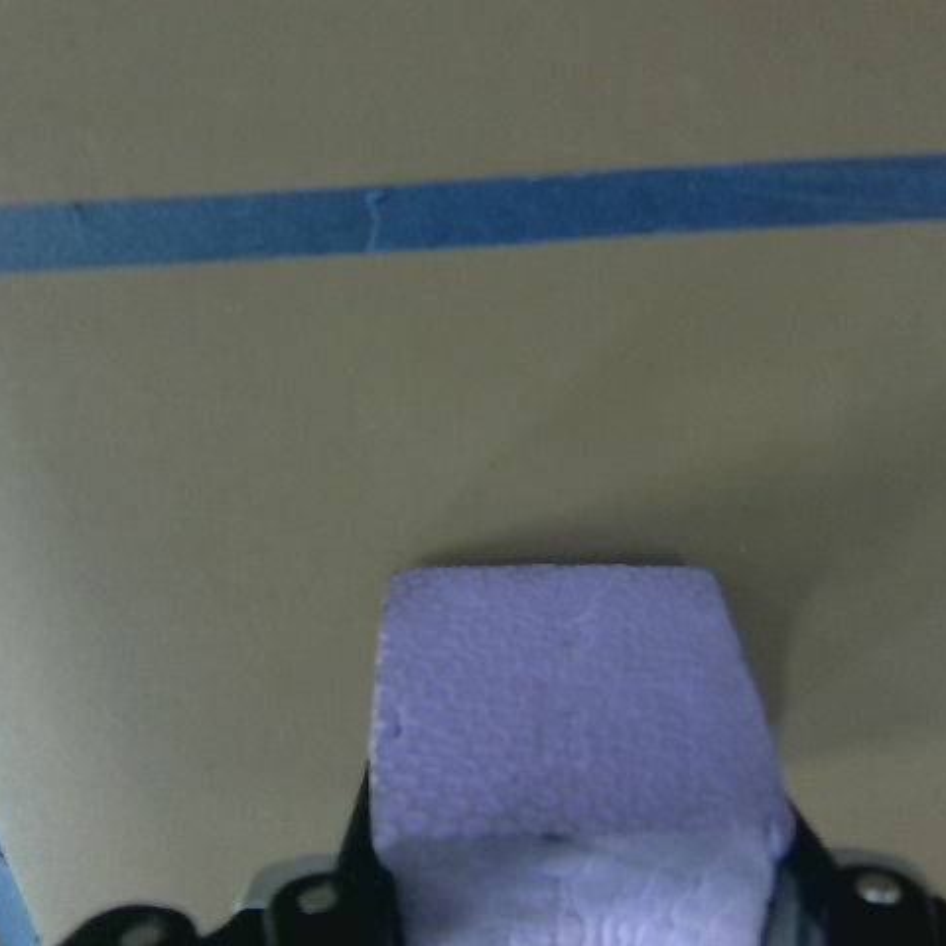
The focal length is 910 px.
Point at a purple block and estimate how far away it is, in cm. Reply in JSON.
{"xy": [578, 783], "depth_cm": 12.5}
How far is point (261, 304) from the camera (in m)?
0.146
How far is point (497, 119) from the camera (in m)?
0.135
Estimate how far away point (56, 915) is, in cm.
21.0
